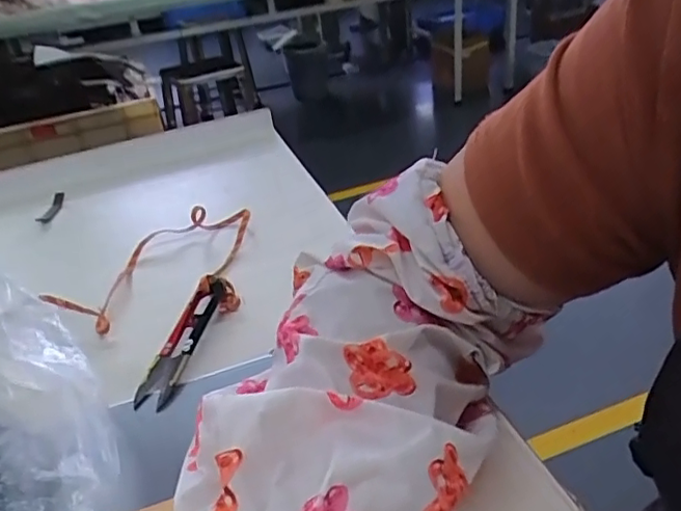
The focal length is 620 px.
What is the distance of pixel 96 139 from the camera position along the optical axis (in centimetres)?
212.9

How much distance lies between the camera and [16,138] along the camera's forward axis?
6.340 ft

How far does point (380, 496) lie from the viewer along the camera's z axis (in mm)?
201

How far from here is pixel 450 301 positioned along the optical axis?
267 mm

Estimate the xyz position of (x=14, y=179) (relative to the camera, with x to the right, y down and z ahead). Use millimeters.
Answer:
(-314, -73, 593)

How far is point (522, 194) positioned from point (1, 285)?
288mm

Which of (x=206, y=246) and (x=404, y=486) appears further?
(x=206, y=246)

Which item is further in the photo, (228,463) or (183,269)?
(183,269)

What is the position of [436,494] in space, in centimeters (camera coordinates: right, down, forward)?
(3.3, 8.1, 20.9)

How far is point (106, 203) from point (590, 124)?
0.450 m

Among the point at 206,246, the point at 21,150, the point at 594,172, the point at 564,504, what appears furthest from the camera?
the point at 21,150

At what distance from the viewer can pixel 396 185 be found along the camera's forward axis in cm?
30.2

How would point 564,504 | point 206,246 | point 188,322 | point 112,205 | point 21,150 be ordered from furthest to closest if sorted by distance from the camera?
point 21,150
point 112,205
point 206,246
point 188,322
point 564,504

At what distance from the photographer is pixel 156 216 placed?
0.584 metres

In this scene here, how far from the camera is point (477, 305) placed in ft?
0.894

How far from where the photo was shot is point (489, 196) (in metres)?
0.257

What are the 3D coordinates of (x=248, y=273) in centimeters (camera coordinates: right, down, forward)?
(-6.6, 1.3, 44.1)

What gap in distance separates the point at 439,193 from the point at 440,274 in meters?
0.042

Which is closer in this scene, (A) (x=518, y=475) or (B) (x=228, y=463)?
(B) (x=228, y=463)

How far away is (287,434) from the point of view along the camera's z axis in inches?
8.27

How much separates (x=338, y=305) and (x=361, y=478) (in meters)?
0.089

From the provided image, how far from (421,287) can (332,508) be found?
0.361ft

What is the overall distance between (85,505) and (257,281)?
0.202 m
